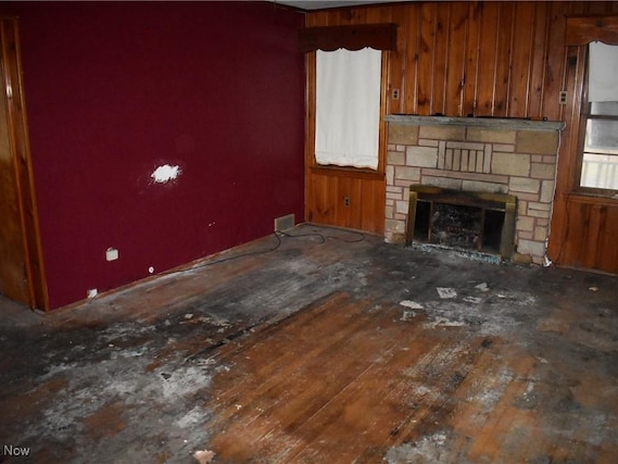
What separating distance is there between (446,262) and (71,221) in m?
3.30

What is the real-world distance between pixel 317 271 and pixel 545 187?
2.22 meters

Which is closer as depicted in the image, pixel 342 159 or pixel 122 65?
pixel 122 65

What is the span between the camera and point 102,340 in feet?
11.8

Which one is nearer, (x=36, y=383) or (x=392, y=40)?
(x=36, y=383)

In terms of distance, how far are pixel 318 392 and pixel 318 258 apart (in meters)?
2.41

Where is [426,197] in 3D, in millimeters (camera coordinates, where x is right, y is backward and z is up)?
(1192, -5565, 353)

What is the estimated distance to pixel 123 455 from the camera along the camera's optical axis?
8.14 ft

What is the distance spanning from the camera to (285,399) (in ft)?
9.61

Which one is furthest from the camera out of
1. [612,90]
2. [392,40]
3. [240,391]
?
[392,40]

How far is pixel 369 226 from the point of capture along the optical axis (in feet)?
20.3

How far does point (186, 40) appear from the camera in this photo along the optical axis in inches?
184

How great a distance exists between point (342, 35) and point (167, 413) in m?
4.32

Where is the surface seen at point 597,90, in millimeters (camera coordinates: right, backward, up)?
(2459, -4639, 1202)

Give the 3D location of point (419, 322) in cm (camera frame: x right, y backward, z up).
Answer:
(78, -387, -64)

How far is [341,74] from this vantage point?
6.01 meters

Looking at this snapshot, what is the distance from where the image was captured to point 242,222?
566 centimetres

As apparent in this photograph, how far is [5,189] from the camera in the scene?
12.8 feet

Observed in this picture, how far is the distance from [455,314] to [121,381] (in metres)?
2.32

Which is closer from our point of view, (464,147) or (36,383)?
(36,383)

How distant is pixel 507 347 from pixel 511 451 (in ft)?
3.59

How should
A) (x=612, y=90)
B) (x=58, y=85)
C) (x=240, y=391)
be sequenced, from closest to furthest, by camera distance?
(x=240, y=391) → (x=58, y=85) → (x=612, y=90)

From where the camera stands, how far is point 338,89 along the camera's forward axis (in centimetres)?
605
